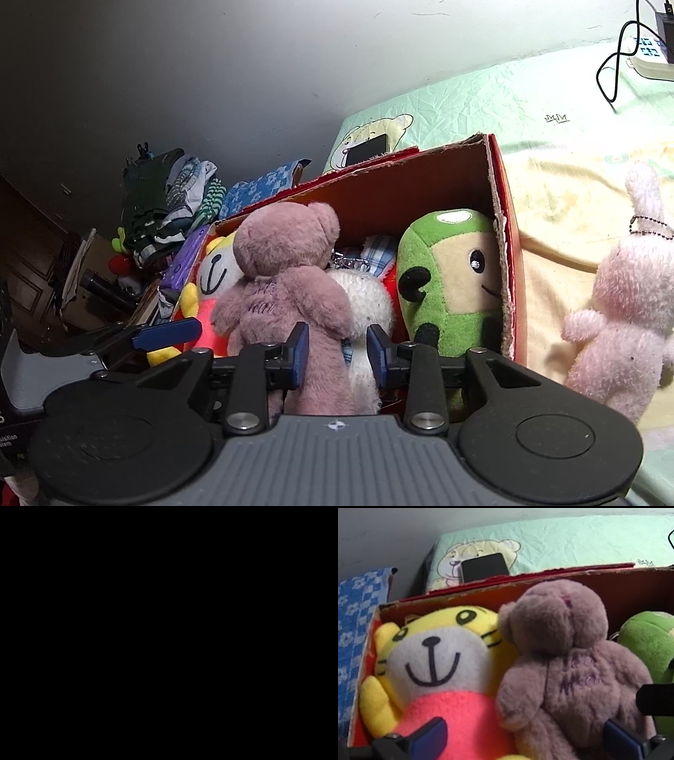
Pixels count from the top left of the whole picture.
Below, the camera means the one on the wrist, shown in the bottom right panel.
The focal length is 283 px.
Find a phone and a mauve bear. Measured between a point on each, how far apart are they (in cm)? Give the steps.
Phone: pixel (484, 567), depth ≈ 44.3 cm
Mauve bear: pixel (567, 666), depth ≈ 15.9 cm
Offset in the image plane ≈ 17.4 cm
Depth offset = 44.3 − 15.9 = 28.4 cm
Straight-line distance = √(offset in the image plane² + depth offset²) = √(17.4² + 28.4²) = 33.3 cm
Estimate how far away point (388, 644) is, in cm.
19.4
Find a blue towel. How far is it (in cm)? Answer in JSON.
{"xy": [339, 629], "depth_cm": 42.0}
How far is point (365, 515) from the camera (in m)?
0.484
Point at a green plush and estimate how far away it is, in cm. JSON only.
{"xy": [662, 652], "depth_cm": 20.6}
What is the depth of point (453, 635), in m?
0.189
